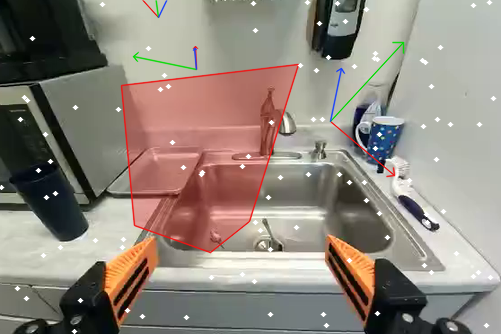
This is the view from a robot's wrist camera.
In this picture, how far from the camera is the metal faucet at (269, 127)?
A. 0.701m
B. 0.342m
A.
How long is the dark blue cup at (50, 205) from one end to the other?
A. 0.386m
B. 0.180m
B.
